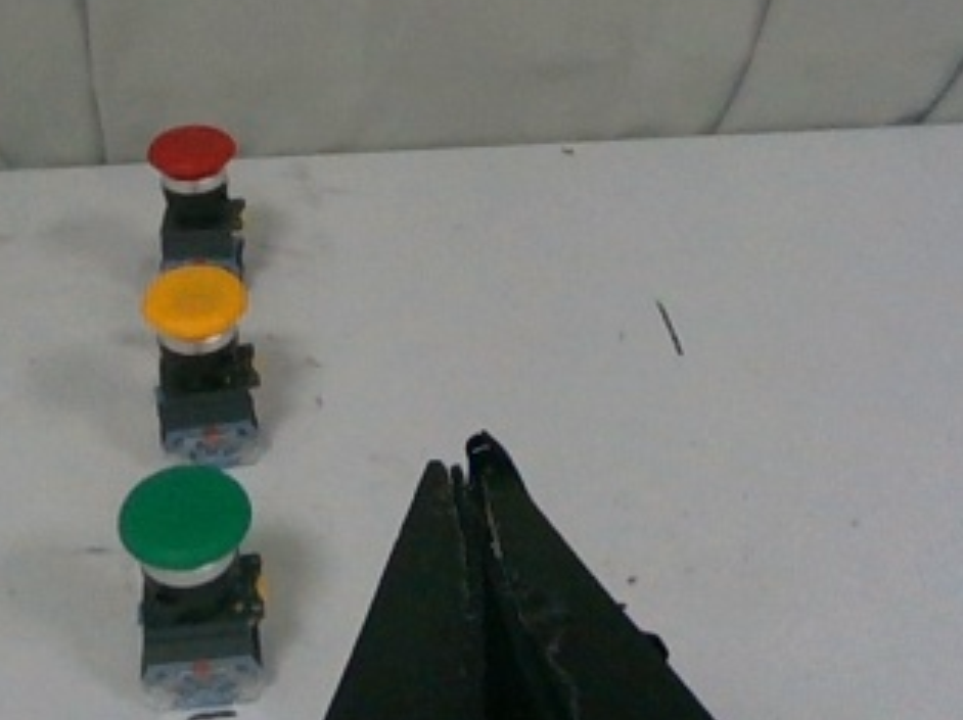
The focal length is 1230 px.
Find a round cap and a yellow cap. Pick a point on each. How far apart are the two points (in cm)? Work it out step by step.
Round cap: at (188, 151), depth ≈ 52.5 cm
Yellow cap: at (197, 301), depth ≈ 43.5 cm
Gap across the image ≈ 5.9 cm
Depth gap = 52.5 − 43.5 = 9.0 cm
Distance = √(gap across the image² + depth gap²) = √(5.9² + 9.0²) = 10.8 cm
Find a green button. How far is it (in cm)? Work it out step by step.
Location: (182, 519)
Edges: (121, 517), (249, 517)
Size in pixels = 249 − 121 = 128 px
Physical size ≈ 3.6 cm
Distance from the camera = focal length × physical size ÷ size in pixels = 1230 × 3.6 ÷ 128 = 34.6 cm
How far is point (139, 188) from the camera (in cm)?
64.6
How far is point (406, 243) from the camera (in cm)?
59.4
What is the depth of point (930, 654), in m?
0.390
